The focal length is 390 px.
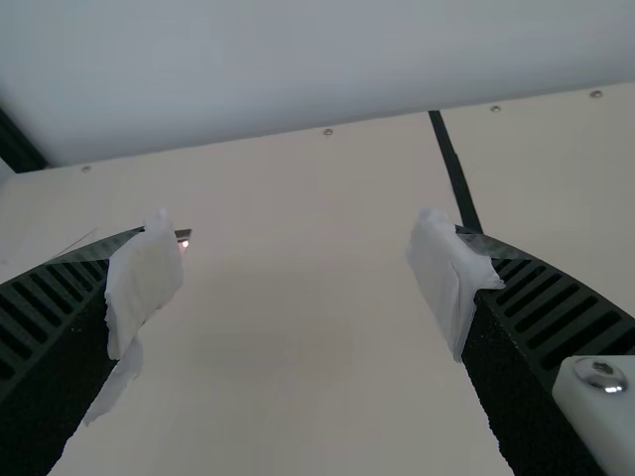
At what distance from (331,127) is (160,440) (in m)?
0.484

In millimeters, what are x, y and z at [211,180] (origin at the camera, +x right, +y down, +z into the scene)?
(-162, -86, 594)

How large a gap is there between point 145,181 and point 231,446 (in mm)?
440

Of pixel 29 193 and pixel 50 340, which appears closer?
pixel 50 340

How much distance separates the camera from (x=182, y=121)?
0.690 metres

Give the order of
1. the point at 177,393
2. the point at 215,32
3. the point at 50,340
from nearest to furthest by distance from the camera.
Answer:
the point at 50,340, the point at 177,393, the point at 215,32

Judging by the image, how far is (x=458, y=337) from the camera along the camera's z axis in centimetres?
9.5

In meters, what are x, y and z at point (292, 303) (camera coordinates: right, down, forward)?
(-0.029, 0.073, 0.432)

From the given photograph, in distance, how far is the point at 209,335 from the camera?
424mm

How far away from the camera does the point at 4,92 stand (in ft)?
2.166

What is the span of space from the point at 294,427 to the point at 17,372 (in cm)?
32.0

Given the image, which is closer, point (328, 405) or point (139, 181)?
point (328, 405)

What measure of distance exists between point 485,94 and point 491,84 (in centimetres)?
1.7

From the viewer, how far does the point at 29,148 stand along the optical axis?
72.9 centimetres

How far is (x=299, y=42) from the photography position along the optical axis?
0.586 meters

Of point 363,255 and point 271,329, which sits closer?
point 271,329

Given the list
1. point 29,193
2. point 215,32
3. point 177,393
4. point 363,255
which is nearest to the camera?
point 177,393

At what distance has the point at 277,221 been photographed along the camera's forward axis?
515mm

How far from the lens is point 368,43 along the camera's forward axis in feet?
1.916

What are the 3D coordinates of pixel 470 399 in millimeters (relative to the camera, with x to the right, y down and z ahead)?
(133, 141, 338)

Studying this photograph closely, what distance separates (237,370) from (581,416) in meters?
0.371

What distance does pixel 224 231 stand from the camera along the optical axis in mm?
521

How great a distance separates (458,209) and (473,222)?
0.026 metres
